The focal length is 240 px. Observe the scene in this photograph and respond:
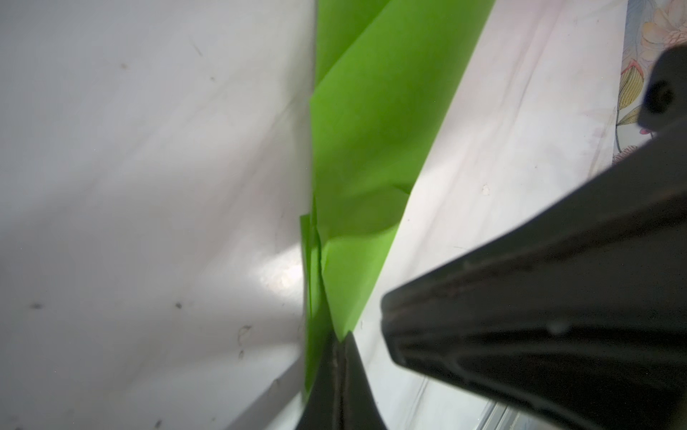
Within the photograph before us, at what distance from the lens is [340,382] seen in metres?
0.07

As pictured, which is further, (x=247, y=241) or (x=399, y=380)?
(x=399, y=380)

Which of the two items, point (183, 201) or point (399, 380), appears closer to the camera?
point (183, 201)

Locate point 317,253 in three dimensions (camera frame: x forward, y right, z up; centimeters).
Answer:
(8.7, -0.8, -1.5)

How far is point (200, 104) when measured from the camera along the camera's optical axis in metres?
0.06

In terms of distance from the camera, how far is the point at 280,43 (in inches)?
2.76

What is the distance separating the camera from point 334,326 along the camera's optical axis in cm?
9.2

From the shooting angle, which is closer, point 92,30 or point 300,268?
point 92,30

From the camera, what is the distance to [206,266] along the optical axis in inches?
2.66

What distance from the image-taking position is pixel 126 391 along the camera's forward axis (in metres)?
0.06

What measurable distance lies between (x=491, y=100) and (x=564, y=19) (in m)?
0.15

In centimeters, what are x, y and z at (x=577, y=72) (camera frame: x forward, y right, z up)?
(24.9, 24.7, 13.2)

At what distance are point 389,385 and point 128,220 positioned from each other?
131mm

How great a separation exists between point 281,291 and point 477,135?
138 millimetres

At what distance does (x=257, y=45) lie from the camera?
67 mm

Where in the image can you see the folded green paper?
(364, 149)

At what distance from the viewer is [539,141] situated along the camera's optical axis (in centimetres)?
20.7

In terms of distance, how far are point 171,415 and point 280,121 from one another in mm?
85
